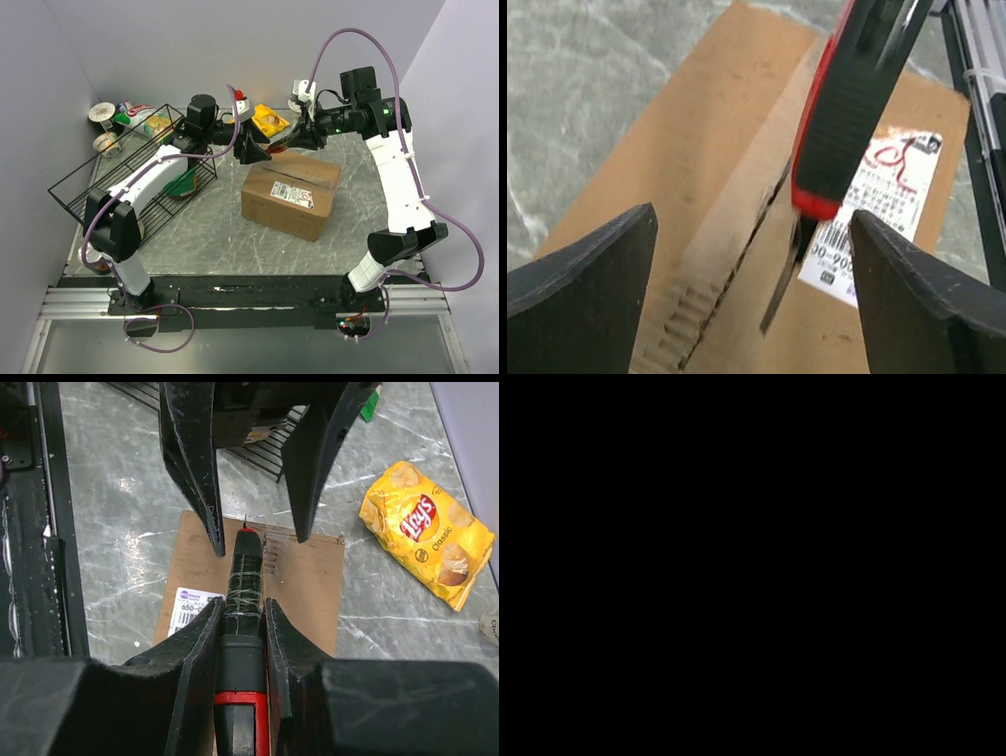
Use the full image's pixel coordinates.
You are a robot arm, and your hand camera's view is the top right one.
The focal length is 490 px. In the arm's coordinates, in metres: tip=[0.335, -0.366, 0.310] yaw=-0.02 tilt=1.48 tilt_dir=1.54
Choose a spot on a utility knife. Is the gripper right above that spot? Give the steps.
Utility knife: pixel (854, 96)
Where the gripper would land: (734, 319)
Gap right in the picture ~ 0.020 m
Gap up in the picture ~ 0.006 m
Picture right, in the arm's axes = (cos(yaw), sin(yaw)) = (cos(-0.02), sin(-0.02)) = (1.000, -0.020)
Picture up, in the arm's axes = (-sin(yaw), cos(yaw)) = (0.020, 1.000)
Move = gap right * picture right + gap up * picture up = 0.020 * (1.000, -0.020) + 0.006 * (0.020, 1.000) = (0.020, 0.006) m
Goal = tip + move = (0.335, -0.366) + (0.020, 0.006) = (0.355, -0.360) m
Distance to move = sqrt(0.020**2 + 0.006**2) = 0.021 m
Lined up (within 0.02 m)? 0.021 >= 0.02, so no
